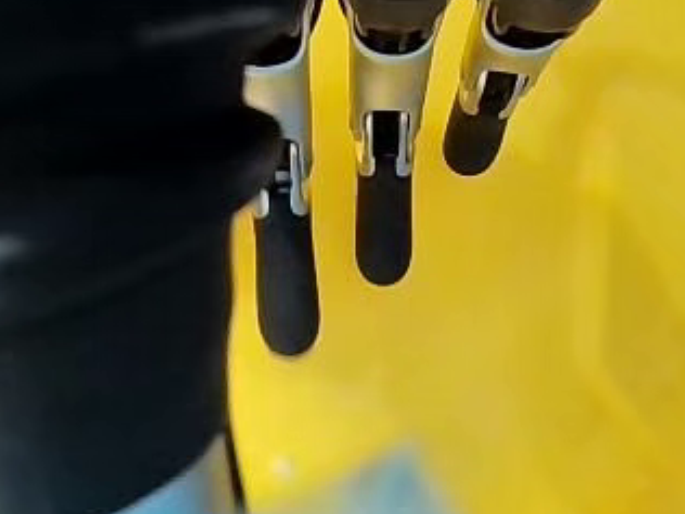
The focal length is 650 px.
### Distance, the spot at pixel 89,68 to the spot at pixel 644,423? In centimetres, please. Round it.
~23 centimeters.

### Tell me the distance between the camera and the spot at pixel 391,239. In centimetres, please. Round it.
~15 centimeters.

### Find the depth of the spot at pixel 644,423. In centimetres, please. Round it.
~23 centimeters.

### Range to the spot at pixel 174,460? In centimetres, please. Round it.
~7 centimeters.

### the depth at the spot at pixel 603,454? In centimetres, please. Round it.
~23 centimeters.

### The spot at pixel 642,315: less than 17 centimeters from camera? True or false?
False.

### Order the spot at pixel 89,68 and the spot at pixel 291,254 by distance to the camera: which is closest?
The spot at pixel 89,68.

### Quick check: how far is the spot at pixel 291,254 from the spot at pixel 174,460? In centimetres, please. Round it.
~7 centimeters.

